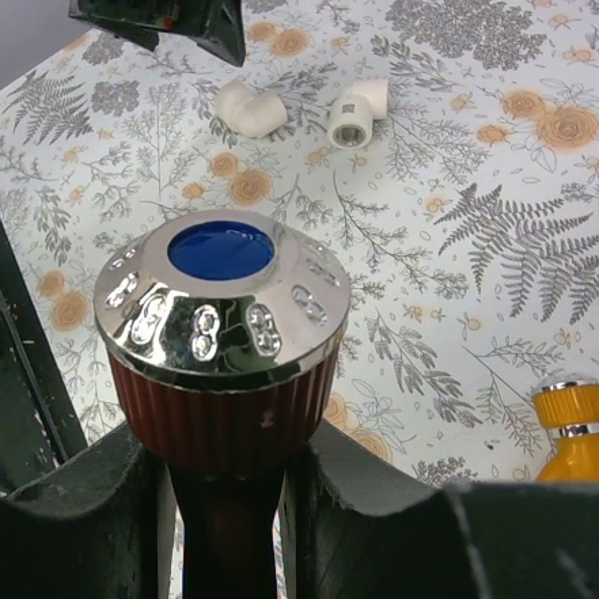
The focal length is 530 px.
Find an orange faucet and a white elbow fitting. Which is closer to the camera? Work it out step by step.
Orange faucet: pixel (569, 404), depth ≈ 31.3 cm
White elbow fitting: pixel (250, 114), depth ≈ 48.3 cm
Comparison: 31.3 < 48.3
Closer to the camera: orange faucet
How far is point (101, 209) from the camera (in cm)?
53.2
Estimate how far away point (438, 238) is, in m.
0.42
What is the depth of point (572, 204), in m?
0.40
